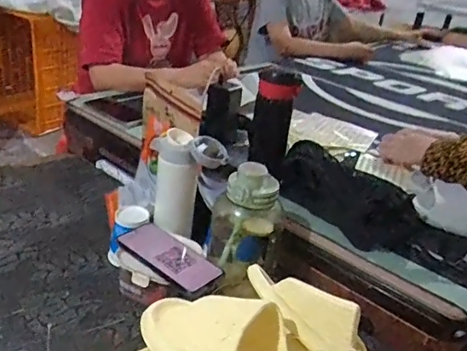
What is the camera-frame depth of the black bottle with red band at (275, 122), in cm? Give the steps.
Edges: (295, 71), (272, 175)
Real span across the line of sight ≈ 18.4 cm
Span in pixels = sqrt((295 - 272)^2 + (175 - 71)^2) = 107 px
Focal length ≈ 490 px
Distance = focal length * real span / span in pixels = 490 * 18.4 / 107 = 84.3 cm
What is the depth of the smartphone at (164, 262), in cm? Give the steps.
Edges: (129, 231), (209, 283)
Real span across the line of sight ≈ 14.0 cm
Span in pixels = sqrt((209 - 129)^2 + (283 - 231)^2) = 95 px
Distance = focal length * real span / span in pixels = 490 * 14.0 / 95 = 72.2 cm
